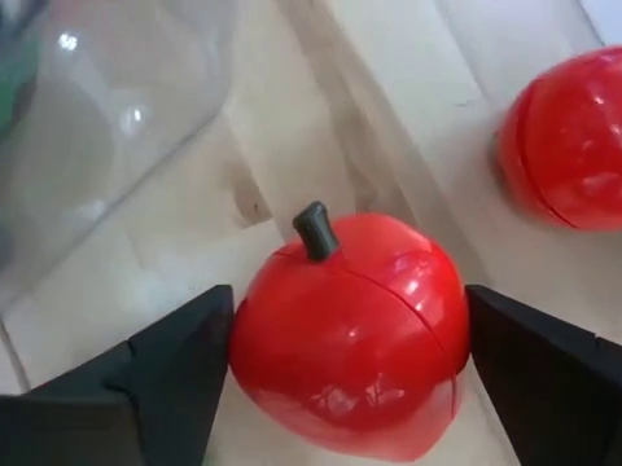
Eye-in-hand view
The distance separating the apple seen at (347, 343) and point (406, 361) is roughly 1.2 cm.
Point (608, 123) appears at a camera distance of 11.2 cm.
The apple seen at (347, 343) lies at roughly 8.3 cm from the camera.
Along the camera's viewing axis, point (559, 157) is 11.8 cm out.
